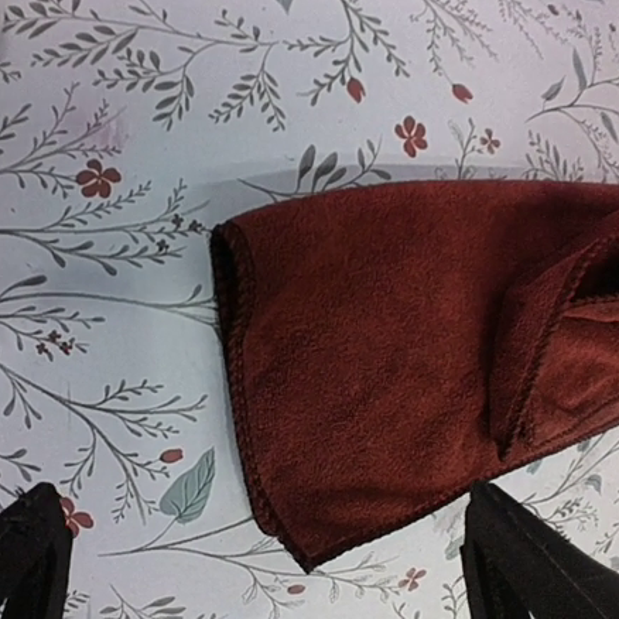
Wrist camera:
**Question:** How far is the flowered table cover at pixel (21, 195) from the fingertips, broken down into sideways, up-down and forward-back in centimetres? Reply in plain English.
**Answer:** Looks like 8.5 cm to the left, 4.6 cm up and 8.6 cm forward.

**Question:** How far ahead, along the approach direction, is the red towel at pixel (427, 337) from the gripper fingers in centimetres? Reply in plain English.
**Answer:** That'd be 9.7 cm.

**Question:** Which direction and how far sideways to align the fingertips with the red towel at pixel (427, 337) in centimetres? Reply in plain English.
**Answer:** Close to 6.6 cm to the right.

